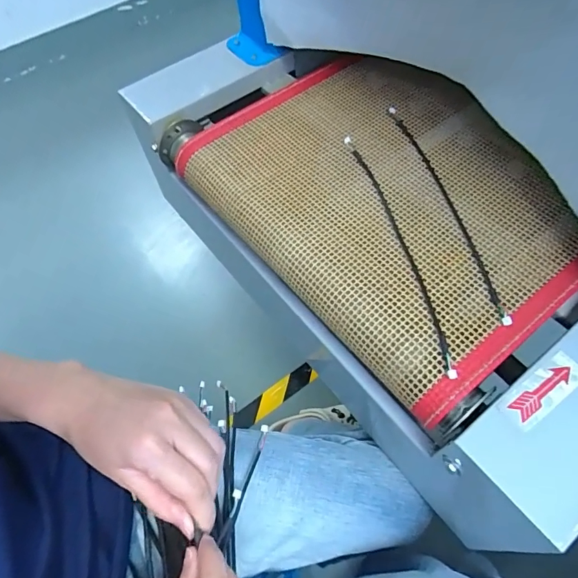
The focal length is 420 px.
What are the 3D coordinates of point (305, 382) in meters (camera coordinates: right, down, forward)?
(0.036, 0.209, 0.950)

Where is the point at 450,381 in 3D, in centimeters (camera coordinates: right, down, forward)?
(12.5, 7.1, 32.7)

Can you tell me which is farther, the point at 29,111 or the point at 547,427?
the point at 29,111

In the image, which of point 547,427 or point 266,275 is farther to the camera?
point 266,275

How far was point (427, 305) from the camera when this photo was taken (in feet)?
1.196

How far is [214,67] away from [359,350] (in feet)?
1.419

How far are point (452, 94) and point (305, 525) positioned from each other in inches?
18.69

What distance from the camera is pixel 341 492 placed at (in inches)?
16.62

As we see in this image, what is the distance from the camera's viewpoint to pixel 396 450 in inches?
18.22

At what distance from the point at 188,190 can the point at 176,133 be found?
0.068 meters

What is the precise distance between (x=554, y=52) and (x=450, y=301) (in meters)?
0.296

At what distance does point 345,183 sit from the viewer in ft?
1.478

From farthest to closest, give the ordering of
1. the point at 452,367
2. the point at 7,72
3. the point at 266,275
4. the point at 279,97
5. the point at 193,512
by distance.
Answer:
the point at 7,72, the point at 279,97, the point at 266,275, the point at 452,367, the point at 193,512

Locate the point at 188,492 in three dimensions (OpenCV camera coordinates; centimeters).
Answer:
(-5.8, 11.7, 24.4)

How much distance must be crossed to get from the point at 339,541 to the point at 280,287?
259mm

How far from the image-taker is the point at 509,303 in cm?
36.1

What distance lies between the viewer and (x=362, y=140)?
0.475 m

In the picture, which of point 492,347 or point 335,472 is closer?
point 492,347

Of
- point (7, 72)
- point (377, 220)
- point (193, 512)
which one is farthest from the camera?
point (7, 72)

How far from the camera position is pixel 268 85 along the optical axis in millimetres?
566

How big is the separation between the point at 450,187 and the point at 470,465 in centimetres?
27.1

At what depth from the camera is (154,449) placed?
0.789 feet

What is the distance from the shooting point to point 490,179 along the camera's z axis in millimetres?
437
